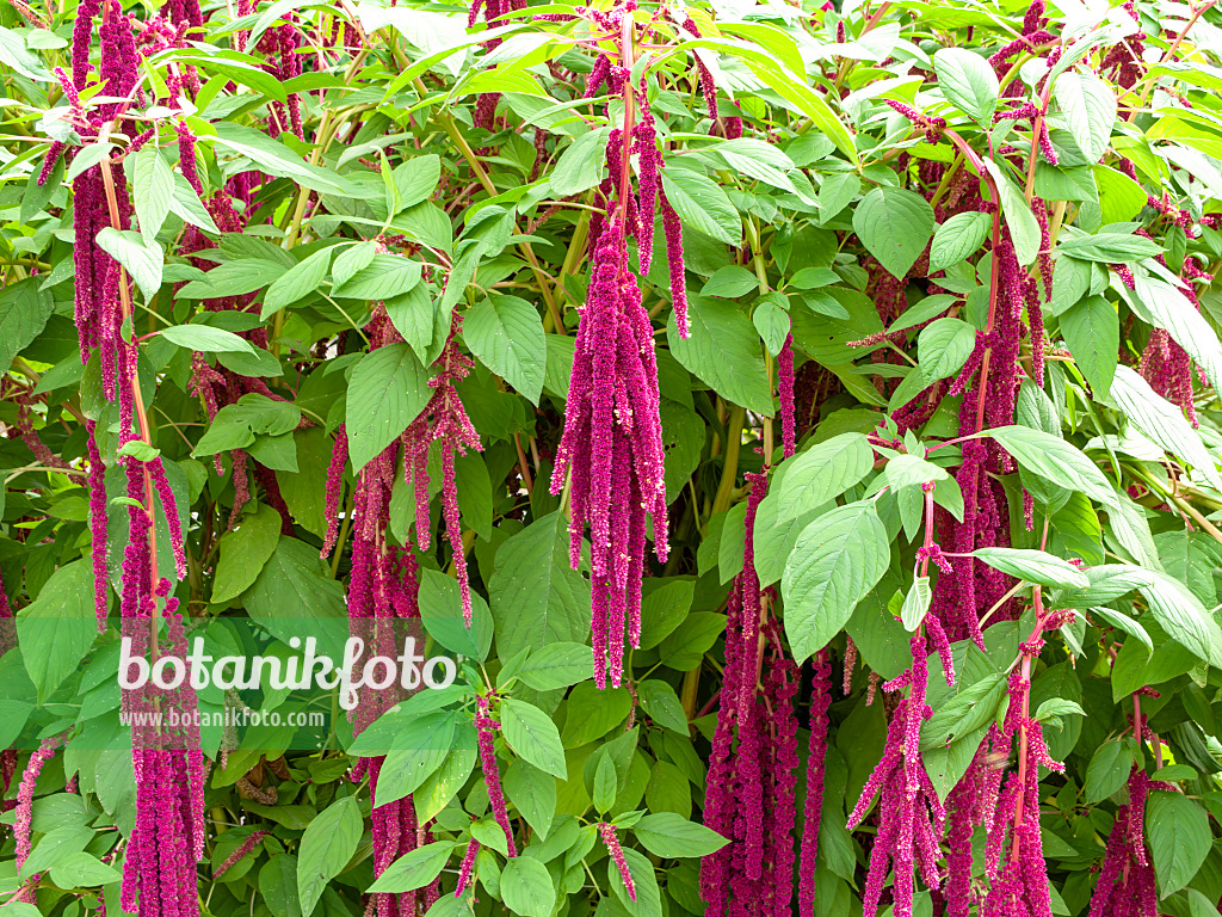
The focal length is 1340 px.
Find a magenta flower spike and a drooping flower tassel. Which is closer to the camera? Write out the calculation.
Magenta flower spike: at (493, 768), depth: about 111.0 cm
Drooping flower tassel: at (613, 451), depth: about 89.0 cm
Compare the depths: 89.0 < 111.0
Closer to the camera: drooping flower tassel
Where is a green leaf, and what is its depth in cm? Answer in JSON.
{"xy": [832, 573], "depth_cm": 94.8}
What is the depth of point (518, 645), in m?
1.18
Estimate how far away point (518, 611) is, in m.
1.19
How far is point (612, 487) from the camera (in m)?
0.90
